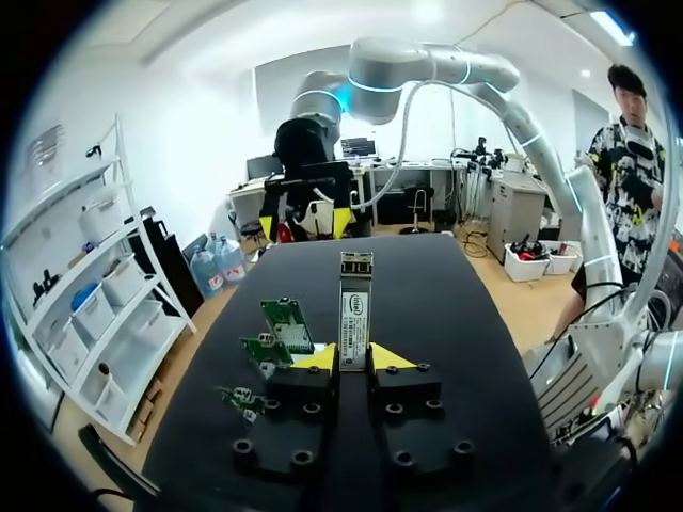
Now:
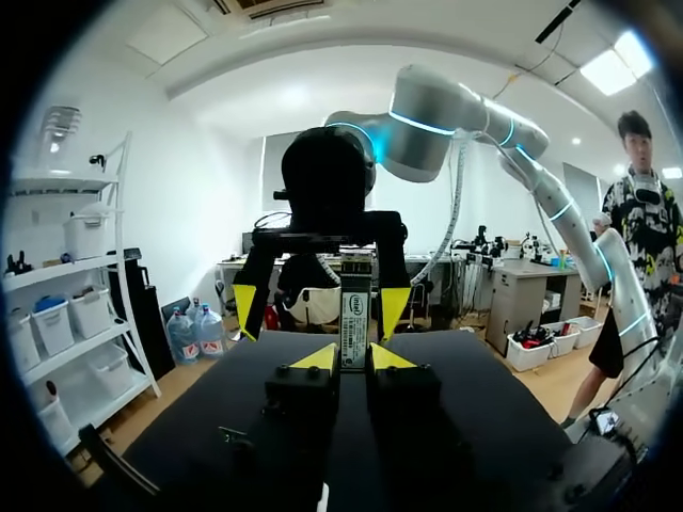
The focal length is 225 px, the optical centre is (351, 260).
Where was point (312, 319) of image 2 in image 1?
[321, 229]
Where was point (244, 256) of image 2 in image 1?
[251, 182]
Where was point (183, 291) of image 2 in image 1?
[199, 229]
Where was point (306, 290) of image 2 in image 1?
[313, 203]
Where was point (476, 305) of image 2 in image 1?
[478, 212]
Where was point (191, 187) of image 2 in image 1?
[188, 133]
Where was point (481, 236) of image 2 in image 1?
[481, 147]
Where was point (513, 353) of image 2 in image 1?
[510, 263]
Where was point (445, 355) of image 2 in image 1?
[423, 253]
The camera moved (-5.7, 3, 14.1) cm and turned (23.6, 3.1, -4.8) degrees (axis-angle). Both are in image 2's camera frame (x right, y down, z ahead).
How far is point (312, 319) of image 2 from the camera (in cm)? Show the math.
Match in image 1: (321, 229)
Lens distortion: small
With the camera's turn undone = (321, 229) rotated by (-23.6, -3.1, 4.8) degrees = (306, 320)
Disparity in x = 306 - 312 = -6 px, too small to triangulate
Depth by eye ≈ 166.1 cm
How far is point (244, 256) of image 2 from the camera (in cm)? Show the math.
Match in image 1: (251, 182)
Lens distortion: too large to triangulate
Depth by eye ≈ 298.4 cm
